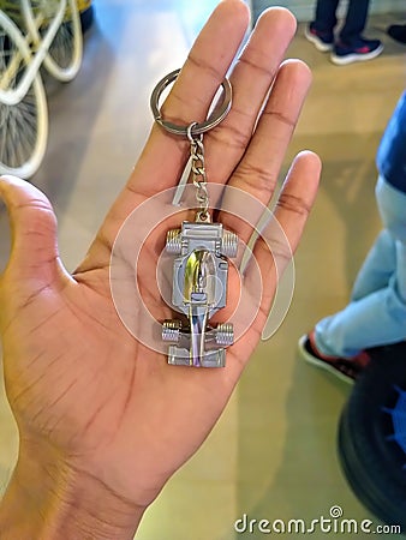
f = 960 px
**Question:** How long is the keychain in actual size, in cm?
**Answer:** 10.9 centimetres

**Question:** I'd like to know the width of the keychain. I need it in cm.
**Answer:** 2.6 centimetres

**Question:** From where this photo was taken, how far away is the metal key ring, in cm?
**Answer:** 36.0 centimetres

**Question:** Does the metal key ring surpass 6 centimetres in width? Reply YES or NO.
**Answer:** NO

